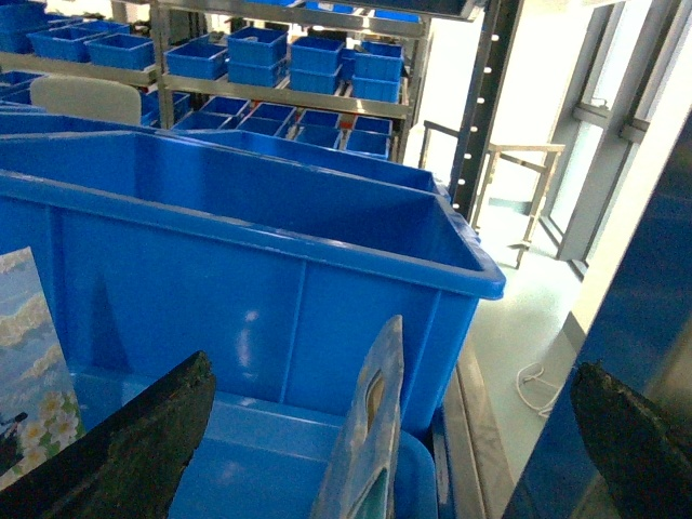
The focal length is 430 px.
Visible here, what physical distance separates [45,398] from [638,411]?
12.65 inches

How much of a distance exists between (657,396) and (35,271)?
13.02 inches

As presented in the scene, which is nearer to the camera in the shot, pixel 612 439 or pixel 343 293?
pixel 612 439

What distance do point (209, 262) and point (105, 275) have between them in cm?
8.6

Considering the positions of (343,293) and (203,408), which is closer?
(203,408)

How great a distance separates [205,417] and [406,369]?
10.20 inches

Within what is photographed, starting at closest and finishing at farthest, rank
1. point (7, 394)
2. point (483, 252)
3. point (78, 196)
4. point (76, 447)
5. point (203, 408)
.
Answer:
1. point (76, 447)
2. point (203, 408)
3. point (7, 394)
4. point (78, 196)
5. point (483, 252)

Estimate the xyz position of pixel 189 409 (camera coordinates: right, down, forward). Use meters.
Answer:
(-0.033, 0.028, 0.086)

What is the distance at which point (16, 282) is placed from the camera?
25.7 cm

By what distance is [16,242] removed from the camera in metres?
0.33

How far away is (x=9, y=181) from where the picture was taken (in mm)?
302

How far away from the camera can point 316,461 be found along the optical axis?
1.122ft

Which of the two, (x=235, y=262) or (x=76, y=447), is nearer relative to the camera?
(x=76, y=447)

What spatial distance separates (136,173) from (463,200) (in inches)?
21.25

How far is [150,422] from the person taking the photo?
0.07m

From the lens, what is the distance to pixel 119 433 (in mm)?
71

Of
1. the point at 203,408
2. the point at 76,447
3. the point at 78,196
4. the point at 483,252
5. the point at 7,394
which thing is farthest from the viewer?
the point at 483,252

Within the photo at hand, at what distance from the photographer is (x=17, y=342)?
0.26 m

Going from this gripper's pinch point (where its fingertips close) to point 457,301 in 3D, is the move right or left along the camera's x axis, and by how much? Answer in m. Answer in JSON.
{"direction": "right", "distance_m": 0.067}

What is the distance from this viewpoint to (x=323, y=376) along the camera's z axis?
0.35 m

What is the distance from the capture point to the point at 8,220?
12.62 inches

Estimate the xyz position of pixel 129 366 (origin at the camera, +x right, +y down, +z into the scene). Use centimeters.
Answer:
(-19.1, 8.3, 36.4)

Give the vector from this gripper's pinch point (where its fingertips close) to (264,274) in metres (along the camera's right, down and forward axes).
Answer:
(-0.076, -0.019, 0.219)

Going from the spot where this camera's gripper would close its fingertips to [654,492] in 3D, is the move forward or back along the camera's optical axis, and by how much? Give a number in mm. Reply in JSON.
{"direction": "back", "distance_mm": 25}

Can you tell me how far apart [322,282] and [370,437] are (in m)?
0.15

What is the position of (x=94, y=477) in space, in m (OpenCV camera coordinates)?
(-0.038, 0.031, 0.063)

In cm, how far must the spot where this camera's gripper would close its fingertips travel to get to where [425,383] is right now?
26.2
